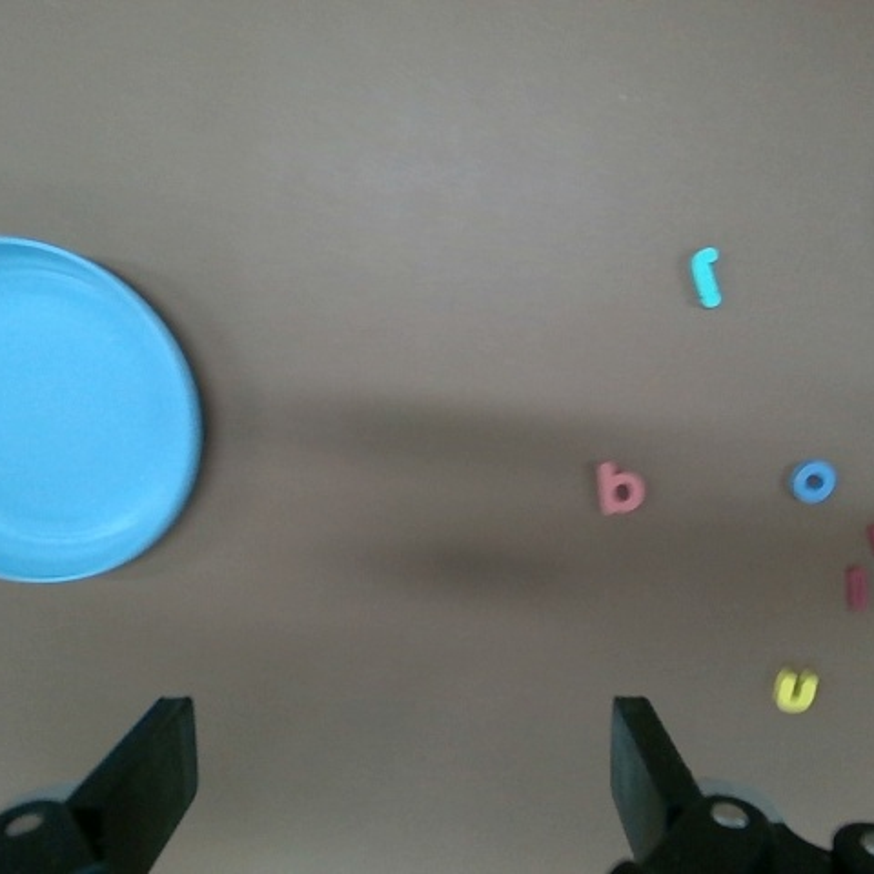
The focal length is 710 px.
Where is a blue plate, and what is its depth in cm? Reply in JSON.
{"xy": [33, 414], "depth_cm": 41.1}
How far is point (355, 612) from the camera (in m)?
0.445
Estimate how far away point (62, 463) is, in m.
0.415
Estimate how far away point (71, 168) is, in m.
0.389
